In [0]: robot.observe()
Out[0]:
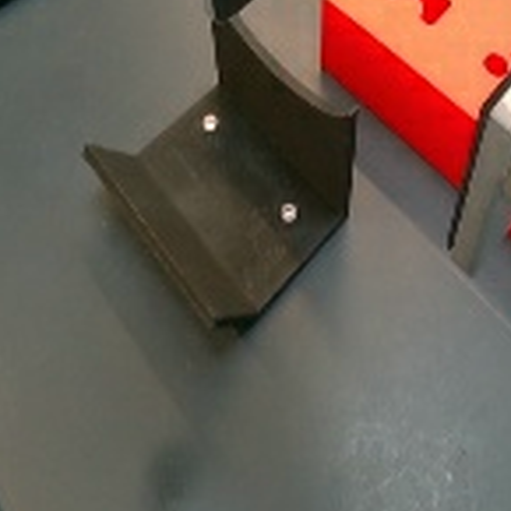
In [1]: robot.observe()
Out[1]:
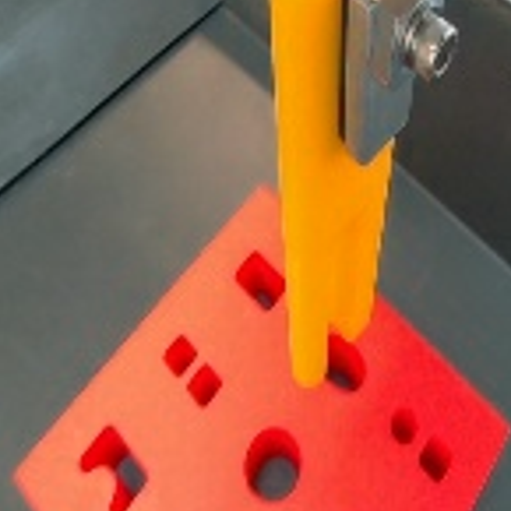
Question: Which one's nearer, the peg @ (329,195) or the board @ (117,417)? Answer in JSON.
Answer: {"result": "peg"}

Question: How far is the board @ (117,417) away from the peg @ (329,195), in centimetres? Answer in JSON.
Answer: {"result_cm": 26.7}

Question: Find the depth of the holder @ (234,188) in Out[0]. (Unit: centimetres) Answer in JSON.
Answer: {"result_cm": 35.0}

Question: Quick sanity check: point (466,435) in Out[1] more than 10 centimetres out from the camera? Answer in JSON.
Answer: {"result": true}

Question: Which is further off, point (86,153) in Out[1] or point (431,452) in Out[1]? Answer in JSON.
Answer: {"result": "point (86,153) in Out[1]"}

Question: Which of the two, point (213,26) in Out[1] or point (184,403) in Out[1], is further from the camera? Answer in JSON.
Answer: {"result": "point (213,26) in Out[1]"}

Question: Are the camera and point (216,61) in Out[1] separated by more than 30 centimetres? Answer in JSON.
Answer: {"result": true}

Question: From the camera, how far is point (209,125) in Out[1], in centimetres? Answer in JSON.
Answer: {"result_cm": 54.0}

